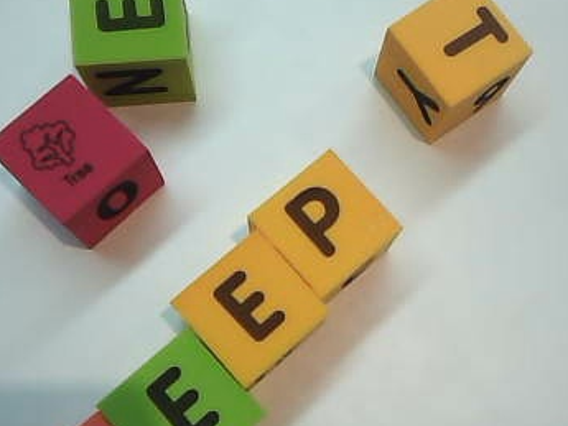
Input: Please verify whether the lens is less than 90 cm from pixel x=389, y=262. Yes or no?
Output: Yes
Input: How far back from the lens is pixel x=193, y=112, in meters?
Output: ~0.400 m
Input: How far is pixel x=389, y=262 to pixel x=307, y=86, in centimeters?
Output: ~10.5 cm
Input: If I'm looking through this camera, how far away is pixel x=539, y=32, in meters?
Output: ~0.415 m
